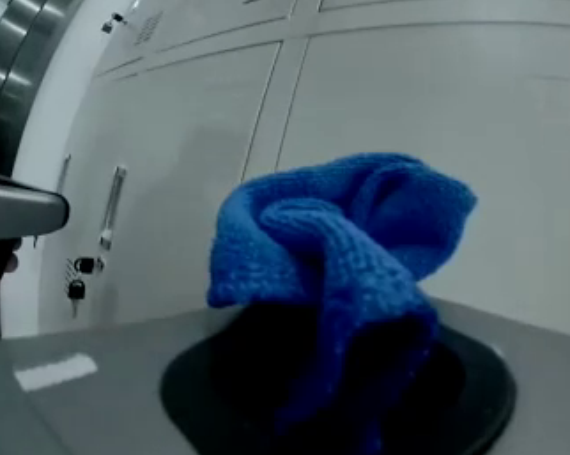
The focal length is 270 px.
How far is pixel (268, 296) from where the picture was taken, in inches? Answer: ~3.2 inches
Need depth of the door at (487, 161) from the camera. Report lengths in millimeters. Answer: ~121 millimeters
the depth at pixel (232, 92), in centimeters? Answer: ~23.8 centimeters
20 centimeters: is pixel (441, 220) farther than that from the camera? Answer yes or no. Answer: No
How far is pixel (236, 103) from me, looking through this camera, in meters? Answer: ~0.233 meters
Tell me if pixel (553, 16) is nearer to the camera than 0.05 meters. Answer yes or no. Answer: No
